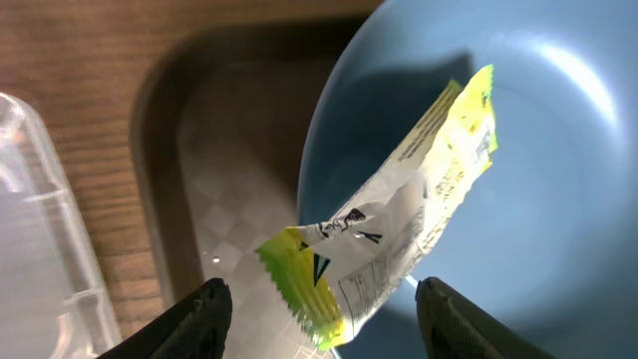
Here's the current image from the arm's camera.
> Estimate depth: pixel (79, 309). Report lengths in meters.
about 0.141 meters
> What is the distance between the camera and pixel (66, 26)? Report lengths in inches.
about 5.3 inches
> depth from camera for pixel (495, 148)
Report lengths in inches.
about 6.4 inches
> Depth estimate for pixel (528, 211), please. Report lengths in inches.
about 6.8 inches
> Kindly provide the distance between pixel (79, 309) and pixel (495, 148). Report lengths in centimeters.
about 21.0 centimeters
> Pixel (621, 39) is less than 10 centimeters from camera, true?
no
